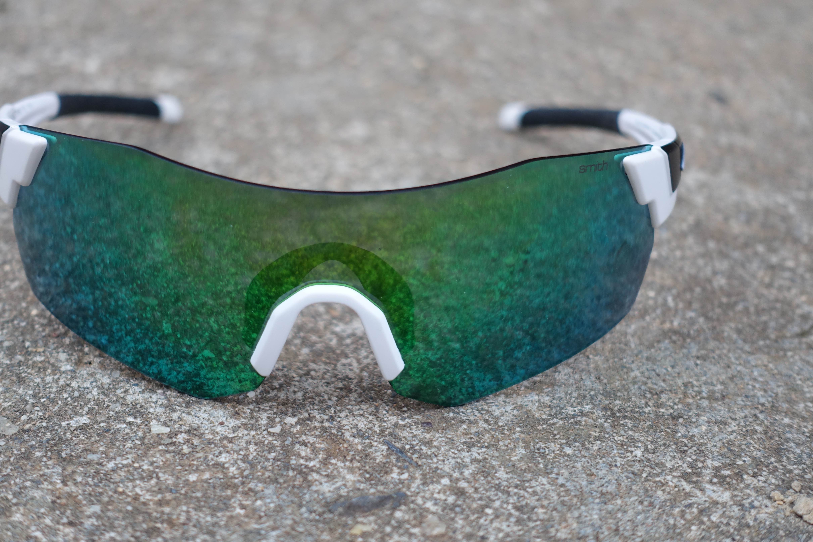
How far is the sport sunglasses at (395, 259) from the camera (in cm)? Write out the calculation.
Opposite edges: (0, 185), (676, 203)
True size ≈ 15.2 cm
Size in pixels = √((676 − 0)² + (203 − 185)²) = 676 px
Focal length ≈ 1780 px
Depth = focal length × true size ÷ size in pixels = 1780 × 15.2 ÷ 676 = 40.0 cm
